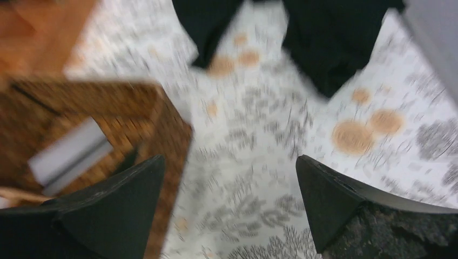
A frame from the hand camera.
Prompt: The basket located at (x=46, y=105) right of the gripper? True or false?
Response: False.

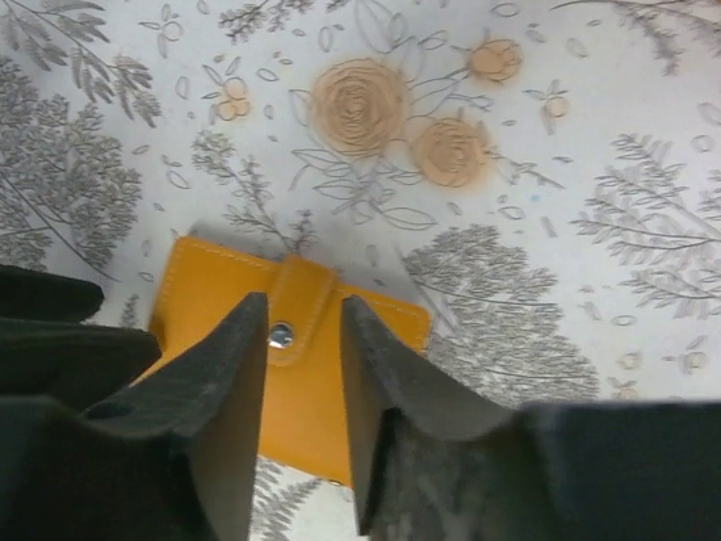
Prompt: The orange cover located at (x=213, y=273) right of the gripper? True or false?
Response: False.

